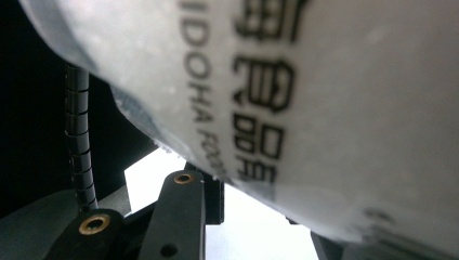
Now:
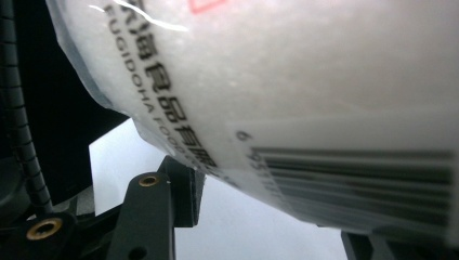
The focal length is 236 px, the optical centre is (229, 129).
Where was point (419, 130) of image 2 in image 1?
out of view
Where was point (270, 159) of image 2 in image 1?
out of view
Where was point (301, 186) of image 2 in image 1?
out of view
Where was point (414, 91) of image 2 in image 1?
out of view
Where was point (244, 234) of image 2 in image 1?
out of view
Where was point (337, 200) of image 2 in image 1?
on the gripper
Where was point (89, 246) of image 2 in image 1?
on the gripper
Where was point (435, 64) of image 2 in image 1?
out of view
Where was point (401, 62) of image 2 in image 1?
out of view
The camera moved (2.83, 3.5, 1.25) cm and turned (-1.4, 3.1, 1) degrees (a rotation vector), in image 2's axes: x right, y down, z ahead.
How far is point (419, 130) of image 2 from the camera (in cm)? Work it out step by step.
Same point in image 1: out of view, so can't triangulate
Estimated depth ≈ 3.5 cm
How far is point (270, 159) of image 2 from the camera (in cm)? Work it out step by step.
Same point in image 1: out of view, so can't triangulate
Estimated depth ≈ 5.2 cm
